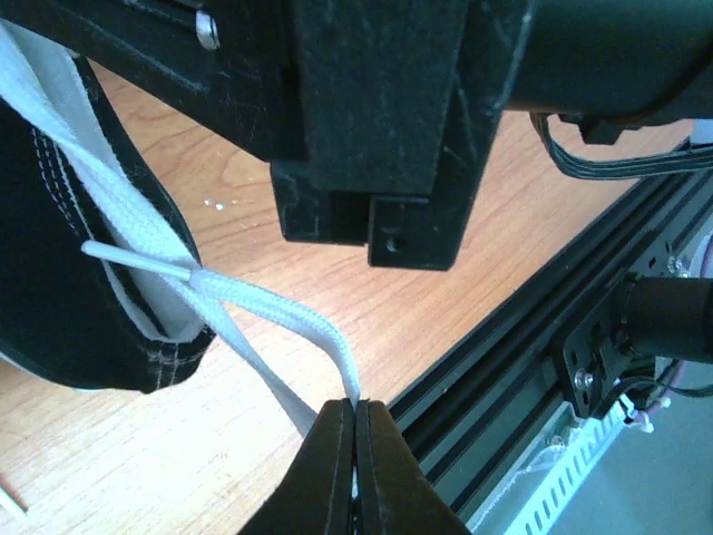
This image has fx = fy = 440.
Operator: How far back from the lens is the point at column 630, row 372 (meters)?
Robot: 0.351 meters
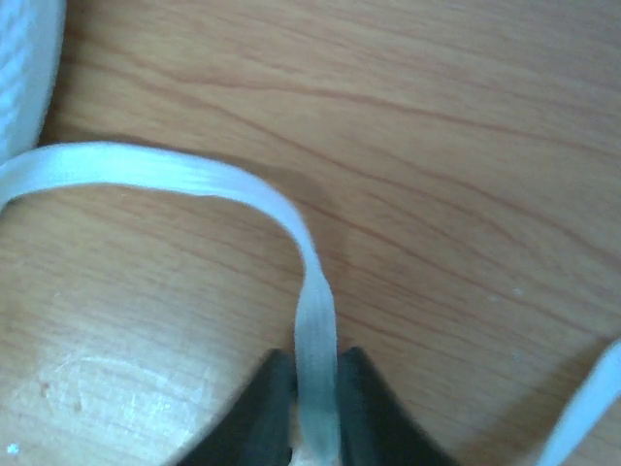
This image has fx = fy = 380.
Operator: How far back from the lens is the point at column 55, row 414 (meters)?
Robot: 0.102 meters
